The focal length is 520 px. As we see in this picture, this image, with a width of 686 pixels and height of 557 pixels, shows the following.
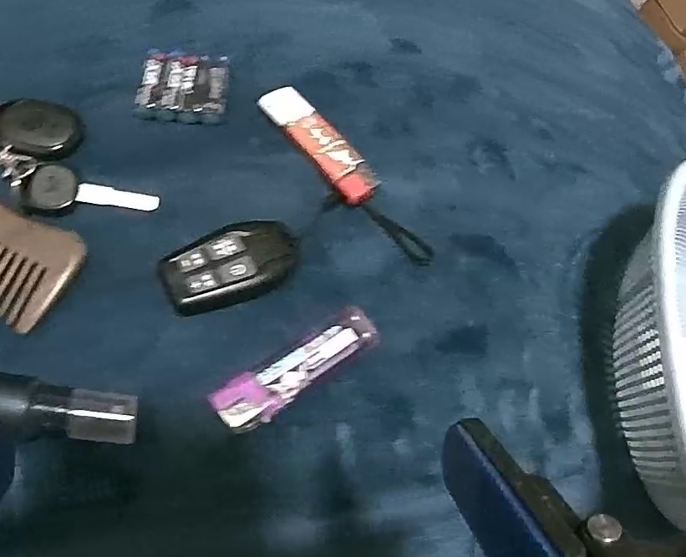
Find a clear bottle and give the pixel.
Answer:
[26, 414]

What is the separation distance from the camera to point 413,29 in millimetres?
349

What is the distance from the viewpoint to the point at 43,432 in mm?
178

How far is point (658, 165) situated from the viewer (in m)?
0.386

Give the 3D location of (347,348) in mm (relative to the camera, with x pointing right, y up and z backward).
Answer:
(2, -31, -226)

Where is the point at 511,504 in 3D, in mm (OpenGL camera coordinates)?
(33, -41, -85)

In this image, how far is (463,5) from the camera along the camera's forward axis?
38.9cm

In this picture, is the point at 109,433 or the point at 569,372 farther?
the point at 569,372

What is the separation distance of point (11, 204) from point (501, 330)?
25.8 cm

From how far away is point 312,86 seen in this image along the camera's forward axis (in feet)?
0.966

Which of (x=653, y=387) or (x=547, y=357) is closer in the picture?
(x=653, y=387)

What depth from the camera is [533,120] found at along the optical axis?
1.131 feet

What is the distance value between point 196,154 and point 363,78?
0.121m

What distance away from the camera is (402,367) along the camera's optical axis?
0.784 ft

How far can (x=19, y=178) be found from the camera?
211mm

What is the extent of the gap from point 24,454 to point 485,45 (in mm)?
406

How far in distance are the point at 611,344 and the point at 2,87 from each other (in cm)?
39.3
